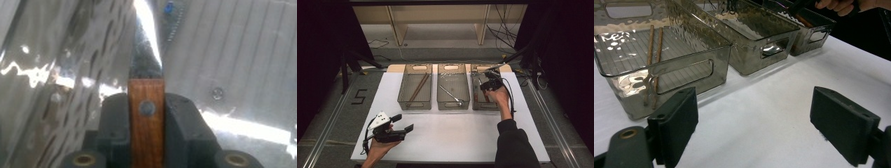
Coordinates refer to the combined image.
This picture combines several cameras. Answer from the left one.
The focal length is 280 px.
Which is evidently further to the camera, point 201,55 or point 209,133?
point 201,55

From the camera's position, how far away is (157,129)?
0.283 ft

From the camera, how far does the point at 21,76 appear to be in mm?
134

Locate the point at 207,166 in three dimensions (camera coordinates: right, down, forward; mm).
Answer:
(15, 21, 72)

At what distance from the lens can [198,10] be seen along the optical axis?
0.673 ft

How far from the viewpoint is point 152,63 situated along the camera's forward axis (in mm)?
90

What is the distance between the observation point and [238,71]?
190 mm

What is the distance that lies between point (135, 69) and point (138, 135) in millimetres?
21

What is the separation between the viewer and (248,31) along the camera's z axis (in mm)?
199

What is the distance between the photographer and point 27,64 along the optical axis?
0.452 ft

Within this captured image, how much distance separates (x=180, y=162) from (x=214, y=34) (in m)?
0.14

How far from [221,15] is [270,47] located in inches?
1.56

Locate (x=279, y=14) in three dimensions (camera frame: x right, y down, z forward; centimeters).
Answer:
(8.9, -4.8, 20.2)

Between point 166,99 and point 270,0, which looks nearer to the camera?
point 166,99

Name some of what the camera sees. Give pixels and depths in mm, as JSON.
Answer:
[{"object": "knife", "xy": [144, 135], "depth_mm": 86}]

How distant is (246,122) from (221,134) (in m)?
0.02

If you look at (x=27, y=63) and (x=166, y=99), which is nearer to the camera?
(x=166, y=99)

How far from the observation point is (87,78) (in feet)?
0.51
